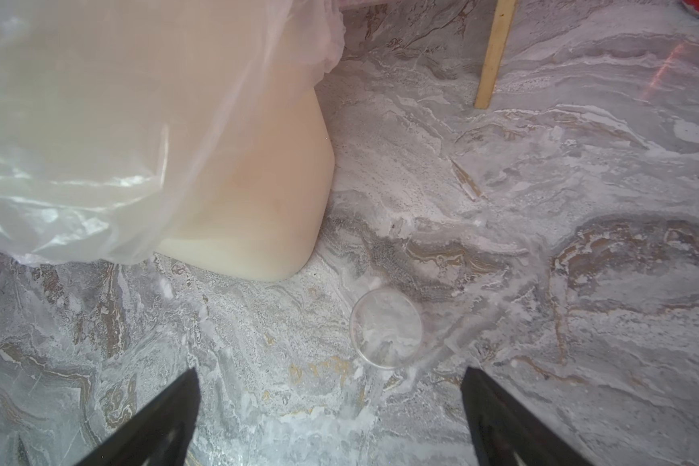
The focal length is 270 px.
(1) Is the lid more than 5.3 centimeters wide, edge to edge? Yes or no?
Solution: yes
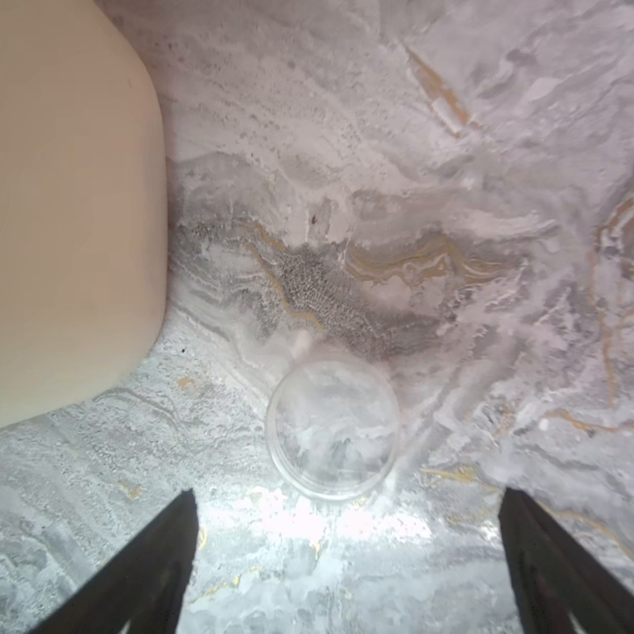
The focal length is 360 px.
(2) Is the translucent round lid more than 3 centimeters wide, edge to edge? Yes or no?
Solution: yes
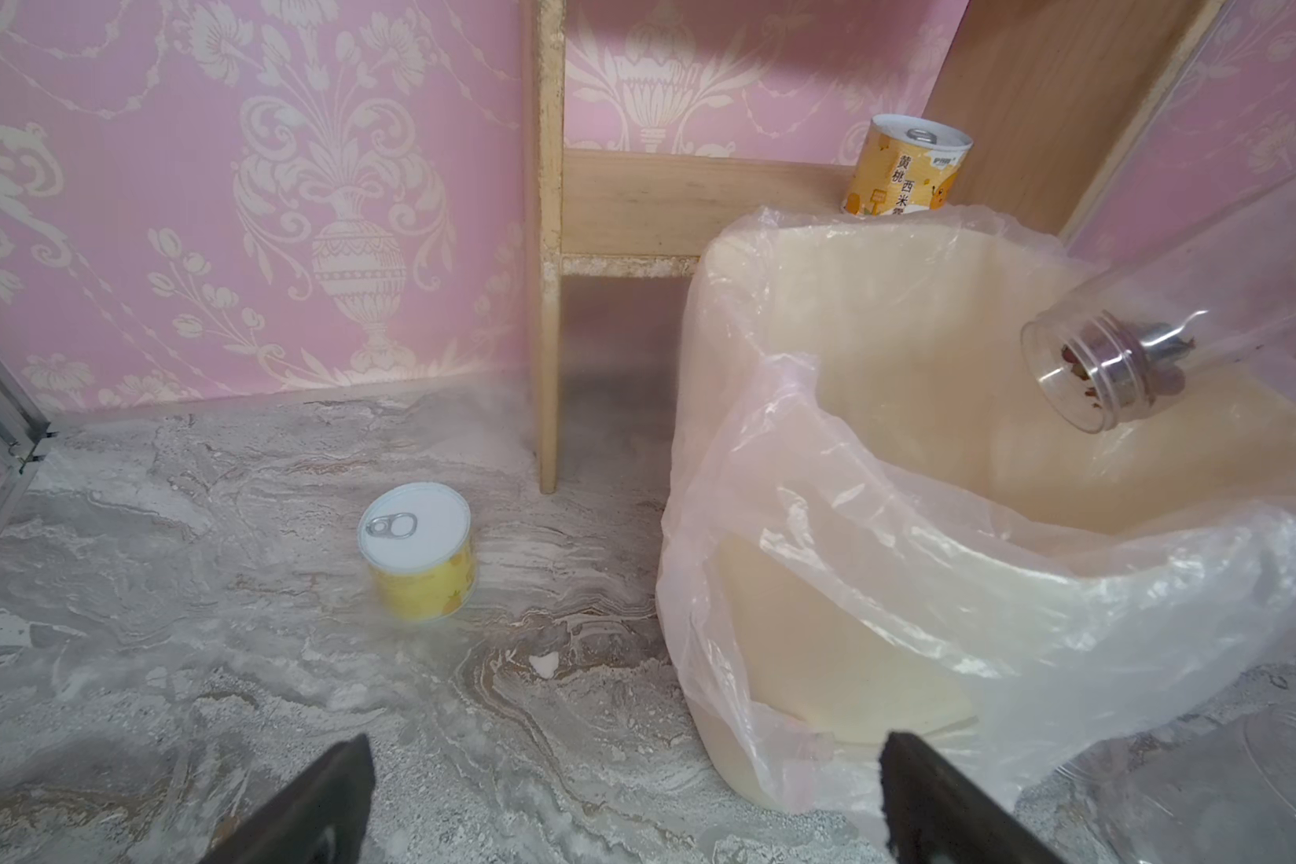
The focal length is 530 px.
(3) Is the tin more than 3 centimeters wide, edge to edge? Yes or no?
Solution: yes
